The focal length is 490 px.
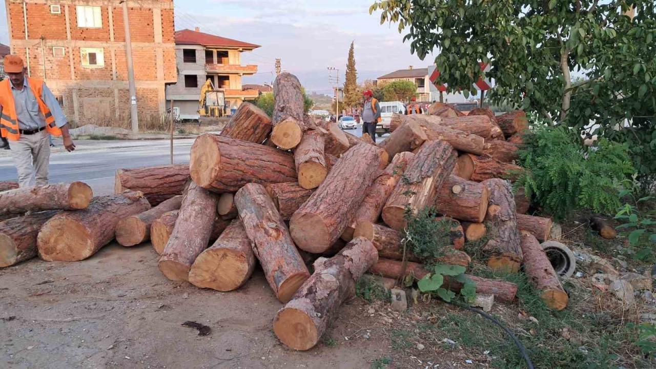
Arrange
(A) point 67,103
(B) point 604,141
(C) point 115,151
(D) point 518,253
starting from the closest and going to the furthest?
(D) point 518,253 → (B) point 604,141 → (C) point 115,151 → (A) point 67,103

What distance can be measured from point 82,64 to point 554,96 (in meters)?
34.2

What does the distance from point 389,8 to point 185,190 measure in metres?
4.05

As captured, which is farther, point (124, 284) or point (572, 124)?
point (572, 124)

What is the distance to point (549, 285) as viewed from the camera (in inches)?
174

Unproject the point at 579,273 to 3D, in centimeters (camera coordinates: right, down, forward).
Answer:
(277, 98, 545)

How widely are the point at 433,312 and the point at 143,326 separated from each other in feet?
7.55

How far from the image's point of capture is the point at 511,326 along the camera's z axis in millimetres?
4016

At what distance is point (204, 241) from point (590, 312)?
358cm

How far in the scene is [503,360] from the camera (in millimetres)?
3494

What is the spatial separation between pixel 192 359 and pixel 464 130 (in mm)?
5499

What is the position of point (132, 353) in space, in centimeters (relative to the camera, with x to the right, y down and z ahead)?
(-131, 113, 332)

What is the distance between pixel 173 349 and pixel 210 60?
5544cm

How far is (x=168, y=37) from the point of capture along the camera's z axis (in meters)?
35.7

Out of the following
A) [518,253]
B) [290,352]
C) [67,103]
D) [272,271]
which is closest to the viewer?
[290,352]

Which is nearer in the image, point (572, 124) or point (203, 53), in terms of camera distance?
point (572, 124)

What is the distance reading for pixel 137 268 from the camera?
4805 millimetres

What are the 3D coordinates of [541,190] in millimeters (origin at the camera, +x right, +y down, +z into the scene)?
(2738, 76, 6348)

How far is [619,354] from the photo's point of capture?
12.6 feet

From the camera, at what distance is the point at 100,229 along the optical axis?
16.4 ft

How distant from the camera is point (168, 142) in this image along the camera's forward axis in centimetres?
2300

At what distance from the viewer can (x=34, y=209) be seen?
4945mm

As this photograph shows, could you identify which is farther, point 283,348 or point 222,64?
point 222,64
